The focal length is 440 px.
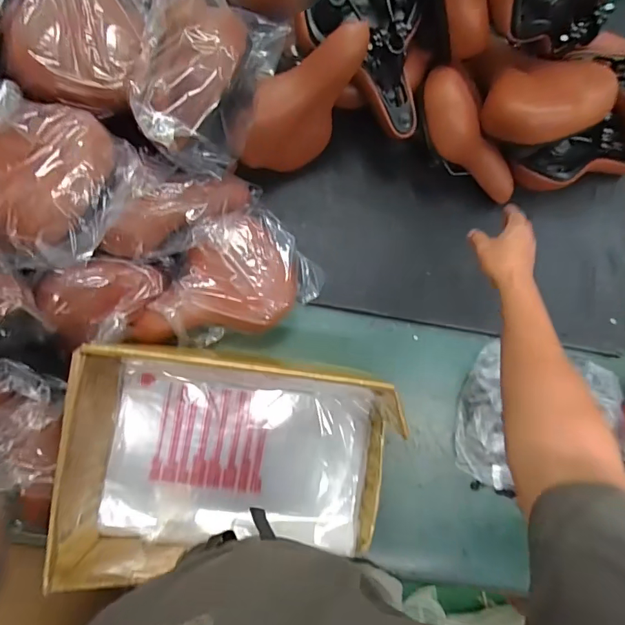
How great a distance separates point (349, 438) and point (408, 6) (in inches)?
26.51

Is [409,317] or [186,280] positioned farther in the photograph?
[409,317]

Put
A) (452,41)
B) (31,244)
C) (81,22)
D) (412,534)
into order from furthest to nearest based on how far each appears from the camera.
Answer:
1. (412,534)
2. (452,41)
3. (81,22)
4. (31,244)

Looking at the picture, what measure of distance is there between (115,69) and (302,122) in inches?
10.32

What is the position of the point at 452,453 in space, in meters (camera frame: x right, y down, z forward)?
(0.248, 0.249, 0.776)

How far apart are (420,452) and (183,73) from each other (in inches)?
26.82

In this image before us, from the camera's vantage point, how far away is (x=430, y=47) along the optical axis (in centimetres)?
67.3

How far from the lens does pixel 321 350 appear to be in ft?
2.608

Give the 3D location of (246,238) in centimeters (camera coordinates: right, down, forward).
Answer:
(-10.0, -11.1, 66.2)

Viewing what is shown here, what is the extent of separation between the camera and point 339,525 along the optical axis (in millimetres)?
665

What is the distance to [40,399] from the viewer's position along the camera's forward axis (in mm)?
563

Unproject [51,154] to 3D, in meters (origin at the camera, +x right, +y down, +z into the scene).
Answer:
(-0.303, -0.183, 0.510)

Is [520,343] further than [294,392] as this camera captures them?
No

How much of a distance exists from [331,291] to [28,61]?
53.6cm

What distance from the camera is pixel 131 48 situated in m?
0.596

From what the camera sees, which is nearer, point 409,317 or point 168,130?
point 168,130

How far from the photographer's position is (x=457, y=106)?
0.666 m

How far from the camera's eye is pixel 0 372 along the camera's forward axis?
1.752 feet

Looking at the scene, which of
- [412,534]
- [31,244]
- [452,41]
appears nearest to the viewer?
[31,244]

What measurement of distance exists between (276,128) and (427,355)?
45.5cm

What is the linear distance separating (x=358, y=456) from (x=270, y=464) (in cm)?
14.3

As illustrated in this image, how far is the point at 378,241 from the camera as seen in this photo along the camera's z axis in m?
0.796

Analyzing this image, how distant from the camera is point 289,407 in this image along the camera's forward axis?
0.720 m
